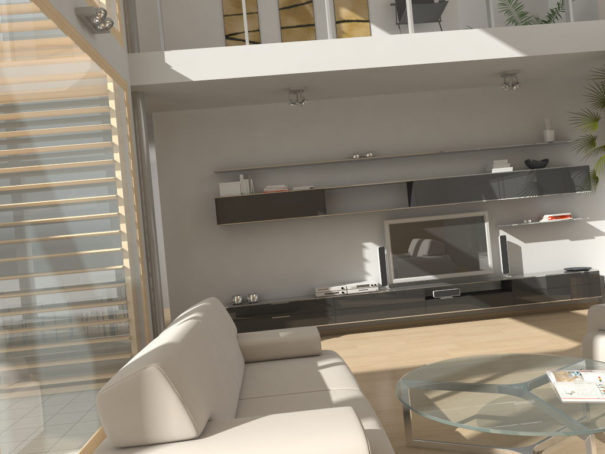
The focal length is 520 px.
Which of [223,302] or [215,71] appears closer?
[215,71]

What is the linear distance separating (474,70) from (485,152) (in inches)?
44.0

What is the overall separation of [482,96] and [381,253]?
222 cm

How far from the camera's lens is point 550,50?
16.7ft

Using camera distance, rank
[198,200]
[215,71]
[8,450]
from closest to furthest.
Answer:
1. [8,450]
2. [215,71]
3. [198,200]

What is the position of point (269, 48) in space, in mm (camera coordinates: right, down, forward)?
(-315, -1685, 4941)

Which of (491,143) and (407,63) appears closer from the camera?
(407,63)

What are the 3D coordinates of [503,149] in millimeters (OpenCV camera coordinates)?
(2372, -919, 6197)

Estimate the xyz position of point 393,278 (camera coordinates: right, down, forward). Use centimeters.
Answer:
(105, 59, 602)

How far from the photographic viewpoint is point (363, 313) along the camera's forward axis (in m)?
5.78

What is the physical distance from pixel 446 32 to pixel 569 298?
10.7ft

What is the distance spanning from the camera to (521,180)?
19.4 ft

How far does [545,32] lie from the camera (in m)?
5.10

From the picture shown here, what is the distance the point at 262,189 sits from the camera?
6026mm

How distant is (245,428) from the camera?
1.77m

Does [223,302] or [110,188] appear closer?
[110,188]

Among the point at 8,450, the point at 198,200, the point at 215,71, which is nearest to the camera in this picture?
the point at 8,450

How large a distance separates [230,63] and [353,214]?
2209 millimetres

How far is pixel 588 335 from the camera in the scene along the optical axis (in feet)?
10.8

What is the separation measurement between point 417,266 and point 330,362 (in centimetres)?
316

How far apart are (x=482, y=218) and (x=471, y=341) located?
167 centimetres

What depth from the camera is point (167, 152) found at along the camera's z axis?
5.97 m

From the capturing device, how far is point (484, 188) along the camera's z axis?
5.87 meters
